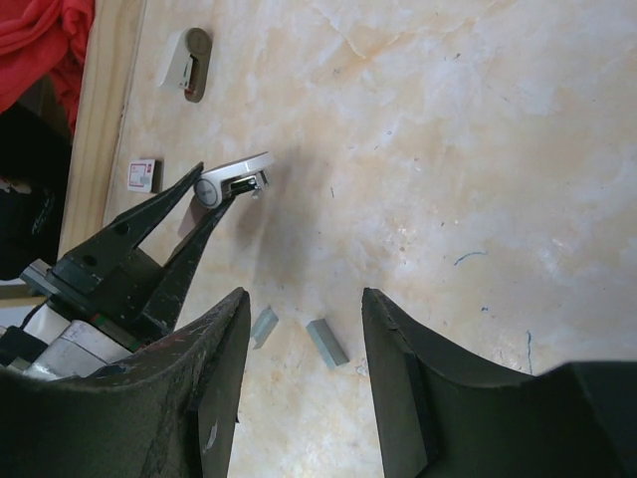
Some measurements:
Q1. What distance separates the spot at pixel x=371, y=378 from the spot at pixel x=71, y=320?
a) 16.1 centimetres
b) 34.7 centimetres
A1. a

Q2. If you measured from the camera, would the spot at pixel x=304, y=70 or the spot at pixel x=11, y=247 be closer?
a) the spot at pixel x=304, y=70
b) the spot at pixel x=11, y=247
A2. a

Q3. the spot at pixel x=371, y=378 further from lens than the spot at pixel x=195, y=218
a) No
b) Yes
A3. a

Q4. how far away is the spot at pixel x=449, y=368 from the spot at pixel x=304, y=70
a) 48.8 centimetres
b) 164.8 centimetres
c) 26.5 centimetres
d) 89.7 centimetres
A4. c

Q5. Which is at less depth: the spot at pixel x=449, y=368 or the spot at pixel x=71, y=320?
a) the spot at pixel x=449, y=368
b) the spot at pixel x=71, y=320
A5. a

Q6. what is distance of the spot at pixel x=245, y=23 to the camera
a) 34.0 centimetres
b) 22.5 centimetres
A6. a

